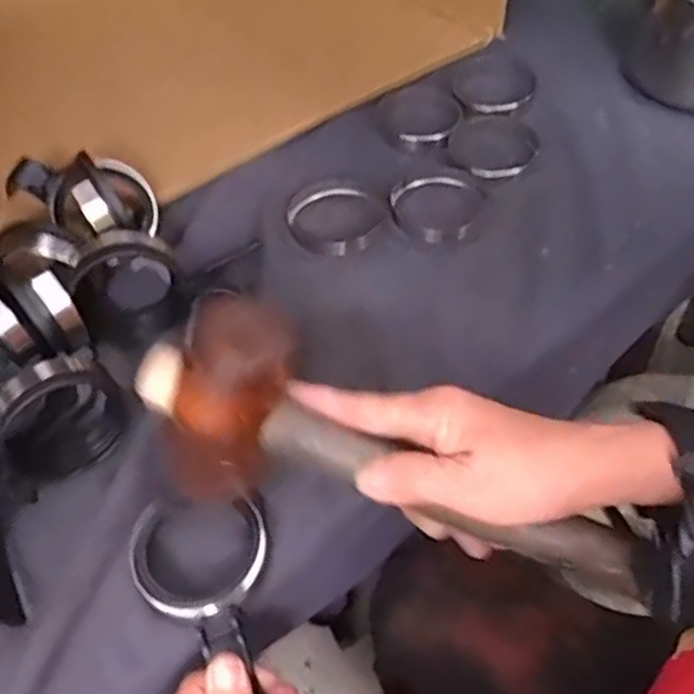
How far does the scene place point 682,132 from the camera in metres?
0.592

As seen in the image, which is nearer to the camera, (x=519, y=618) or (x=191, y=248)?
(x=519, y=618)

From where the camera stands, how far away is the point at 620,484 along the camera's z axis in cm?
32.4

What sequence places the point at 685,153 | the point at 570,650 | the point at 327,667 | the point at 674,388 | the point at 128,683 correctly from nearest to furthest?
1. the point at 128,683
2. the point at 570,650
3. the point at 685,153
4. the point at 674,388
5. the point at 327,667

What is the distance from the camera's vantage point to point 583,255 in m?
0.522

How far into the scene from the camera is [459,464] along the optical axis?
0.332 metres

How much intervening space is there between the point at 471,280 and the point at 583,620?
22.5 centimetres

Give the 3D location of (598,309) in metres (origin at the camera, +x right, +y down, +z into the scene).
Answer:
(0.176, -0.026, 0.515)

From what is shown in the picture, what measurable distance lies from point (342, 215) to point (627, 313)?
0.217 meters

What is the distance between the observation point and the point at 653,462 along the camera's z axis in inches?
12.79

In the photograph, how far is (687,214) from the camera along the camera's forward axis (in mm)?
568

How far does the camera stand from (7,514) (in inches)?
15.90

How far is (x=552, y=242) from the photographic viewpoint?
20.42 inches

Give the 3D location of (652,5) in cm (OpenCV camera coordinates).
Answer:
(23.8, -26.6, 57.2)

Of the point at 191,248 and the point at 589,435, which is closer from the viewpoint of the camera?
the point at 589,435

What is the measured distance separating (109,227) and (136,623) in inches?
9.20

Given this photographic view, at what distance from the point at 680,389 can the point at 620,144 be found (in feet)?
0.775

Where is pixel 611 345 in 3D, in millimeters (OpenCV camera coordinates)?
(185, -1, 512)

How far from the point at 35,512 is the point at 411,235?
11.97 inches

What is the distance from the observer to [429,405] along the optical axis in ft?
1.139

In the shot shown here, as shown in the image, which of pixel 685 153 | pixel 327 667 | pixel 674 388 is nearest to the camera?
pixel 685 153

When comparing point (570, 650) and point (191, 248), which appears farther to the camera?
point (191, 248)

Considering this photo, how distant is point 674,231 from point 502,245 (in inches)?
5.78
